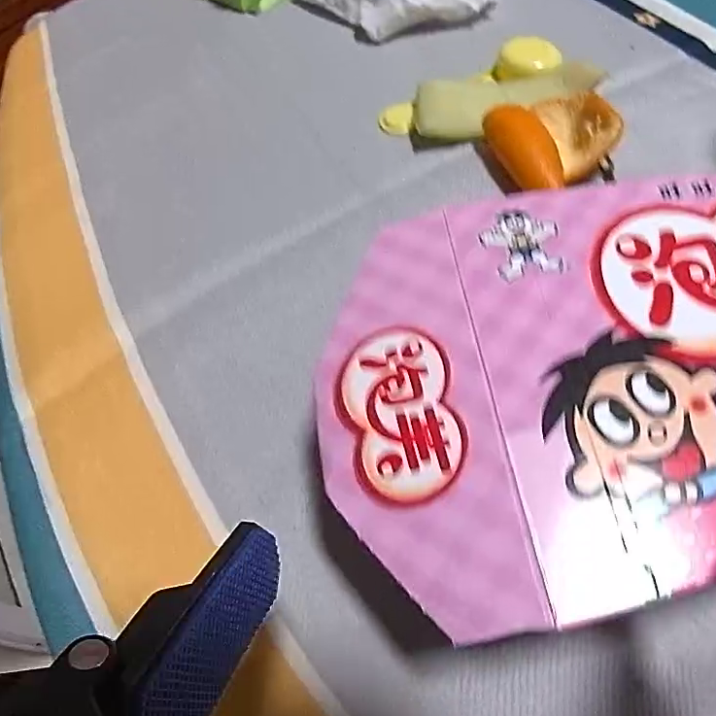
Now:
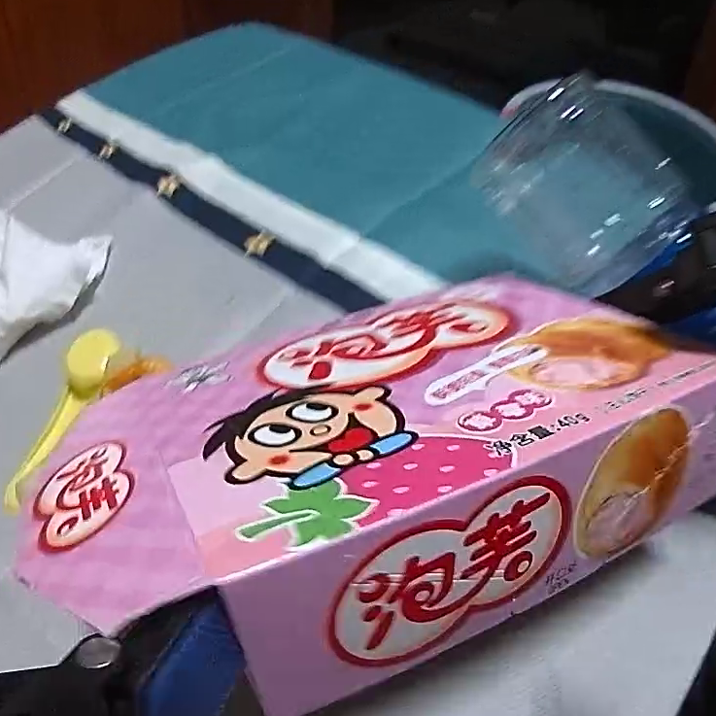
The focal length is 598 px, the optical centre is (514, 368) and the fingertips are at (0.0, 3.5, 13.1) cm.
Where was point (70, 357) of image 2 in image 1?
[508, 48]
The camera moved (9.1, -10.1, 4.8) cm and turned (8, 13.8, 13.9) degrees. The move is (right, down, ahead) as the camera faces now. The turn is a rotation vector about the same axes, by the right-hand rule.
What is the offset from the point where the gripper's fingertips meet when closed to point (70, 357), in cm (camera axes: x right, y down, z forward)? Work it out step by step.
Same point in image 1: (508, 48)
Lens distortion: too large to triangulate
Depth ≈ 21.2 cm
Right of the camera ≈ -19.7 cm
Down from the camera ≈ -0.5 cm
From the fingertips = (right, down, depth) - fingertips = (-19.7, -0.5, 21.2) - (0.0, 3.5, 13.1) = (-19.7, -4.0, 8.1) cm
If I closed now, would that point be between the fingertips? no
